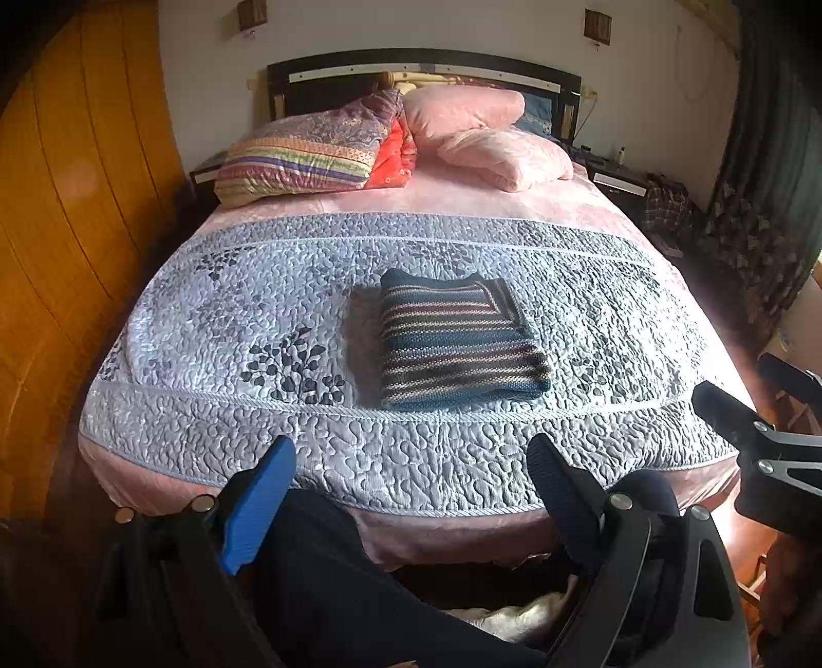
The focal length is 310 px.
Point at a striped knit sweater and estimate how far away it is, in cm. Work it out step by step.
Pixel: (458, 341)
Edges: (382, 340), (533, 338)
Span in the image = √((533 - 382)² + (340 - 338)²) = 151 px
Physical span ≈ 24.8 cm
Depth = focal length × physical span / span in the image = 310 × 24.8 / 151 = 50.9 cm
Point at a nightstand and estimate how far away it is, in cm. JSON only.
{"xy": [623, 186], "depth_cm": 145.7}
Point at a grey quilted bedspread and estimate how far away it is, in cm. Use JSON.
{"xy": [252, 339], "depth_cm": 55.0}
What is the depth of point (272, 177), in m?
0.834
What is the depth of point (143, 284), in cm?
148.0
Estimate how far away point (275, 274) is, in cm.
67.7
